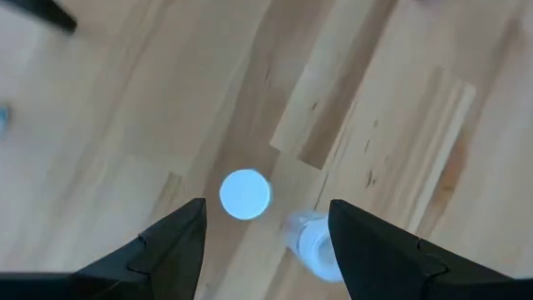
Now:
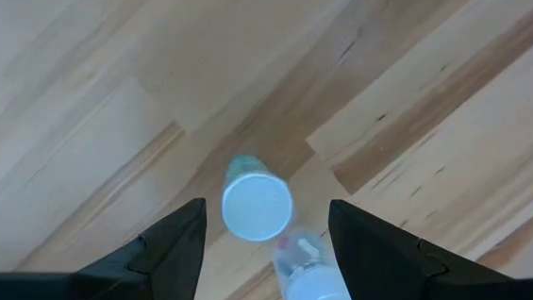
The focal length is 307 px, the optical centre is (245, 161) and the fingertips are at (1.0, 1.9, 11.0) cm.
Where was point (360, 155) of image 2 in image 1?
[313, 138]
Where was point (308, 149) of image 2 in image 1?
[274, 149]
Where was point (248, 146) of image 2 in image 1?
[231, 166]
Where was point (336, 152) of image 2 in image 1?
[295, 143]
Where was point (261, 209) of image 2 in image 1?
[252, 195]
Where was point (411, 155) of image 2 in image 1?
[349, 122]
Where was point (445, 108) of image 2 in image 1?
[355, 80]
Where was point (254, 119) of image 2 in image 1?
[226, 145]
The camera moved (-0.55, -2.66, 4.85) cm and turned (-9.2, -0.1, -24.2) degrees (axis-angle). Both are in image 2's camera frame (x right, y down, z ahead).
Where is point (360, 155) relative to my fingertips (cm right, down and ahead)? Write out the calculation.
Same point in image 1: (313, 138)
Lens distortion: small
With the camera's turn undone = (313, 138) rotated by (9.2, 0.1, 24.2) degrees = (329, 120)
Disparity in y = 120 − 155 = -35 px
Pixels from centre = 120 − 161 = -41 px
Depth = (focal length × move down − pixels from centre × move ahead) / disparity = (307 × (-2.66) − (-41) × 4.85) / (-35) = (-816.62 − (-198.85)) / (-35) = -617.77 / (-35) = 17.7 cm
Right of the camera = (x − centre x) × depth / focal length = (360 − 245) × 17.7 / 307 = 6.6 cm
Down from the camera = (y − centre y) × depth / focal length = (155 − 161) × 17.7 / 307 = -0.3 cm
Offset = (right, down, depth) − fingertips = (6.6, -0.3, 17.7) − (1.0, 1.9, 11.0) = (5.6, -2.2, 6.7) cm
If I closed now, would that point be between the fingertips? no
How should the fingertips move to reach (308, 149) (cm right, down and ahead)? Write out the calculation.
Same point in image 1: (274, 149)
Lens distortion: small
With the camera's turn undone = (274, 149) rotated by (9.2, 0.1, 24.2) degrees = (288, 114)
Disparity in y = 114 − 149 = -35 px
Pixels from centre = 114 − 161 = -47 px
Depth = (focal length × move down − pixels from centre × move ahead) / disparity = (307 × (-2.66) − (-47) × 4.85) / (-35) = (-816.62 − (-227.95)) / (-35) = -588.67 / (-35) = 16.8 cm
Right of the camera = (x − centre x) × depth / focal length = (308 − 245) × 16.8 / 307 = 3.4 cm
Down from the camera = (y − centre y) × depth / focal length = (149 − 161) × 16.8 / 307 = -0.7 cm
Offset = (right, down, depth) − fingertips = (3.4, -0.7, 16.8) − (1.0, 1.9, 11.0) = (2.4, -2.6, 5.8) cm
If I closed now, would that point be between the fingertips? no
